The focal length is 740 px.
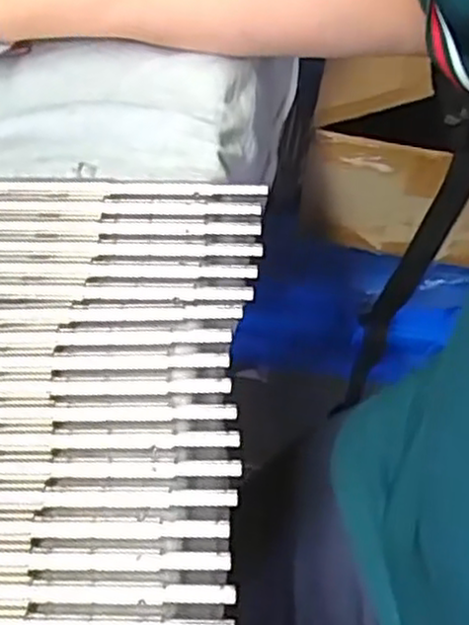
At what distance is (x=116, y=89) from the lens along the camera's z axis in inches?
13.83

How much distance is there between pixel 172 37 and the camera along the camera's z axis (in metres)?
0.35

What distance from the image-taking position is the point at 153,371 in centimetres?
29.6

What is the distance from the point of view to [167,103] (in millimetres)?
347

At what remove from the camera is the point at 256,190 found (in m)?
0.33

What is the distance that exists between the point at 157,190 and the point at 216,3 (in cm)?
9.1

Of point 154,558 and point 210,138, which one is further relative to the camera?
point 210,138

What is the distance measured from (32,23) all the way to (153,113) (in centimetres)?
7.2

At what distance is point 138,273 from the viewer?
31.2cm

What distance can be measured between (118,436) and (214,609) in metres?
0.07

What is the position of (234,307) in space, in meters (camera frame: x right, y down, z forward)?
(0.000, -0.004, 0.304)

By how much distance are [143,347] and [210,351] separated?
2.7 centimetres

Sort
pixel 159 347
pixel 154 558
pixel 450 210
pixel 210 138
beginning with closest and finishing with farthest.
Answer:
pixel 154 558 < pixel 159 347 < pixel 210 138 < pixel 450 210

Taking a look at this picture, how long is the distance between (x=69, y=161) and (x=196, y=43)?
0.278 ft

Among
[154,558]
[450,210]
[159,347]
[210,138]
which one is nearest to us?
[154,558]

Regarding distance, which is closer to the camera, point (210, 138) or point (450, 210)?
point (210, 138)

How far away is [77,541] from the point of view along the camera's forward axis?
27.3 centimetres

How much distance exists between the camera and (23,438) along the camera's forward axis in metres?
0.29

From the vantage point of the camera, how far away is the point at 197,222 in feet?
1.05

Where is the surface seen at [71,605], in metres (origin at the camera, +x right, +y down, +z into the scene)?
(-0.055, 0.096, 0.266)

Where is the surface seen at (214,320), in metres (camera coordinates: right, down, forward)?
(-0.008, 0.002, 0.303)

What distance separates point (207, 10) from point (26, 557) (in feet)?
0.78

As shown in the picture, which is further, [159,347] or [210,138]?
[210,138]
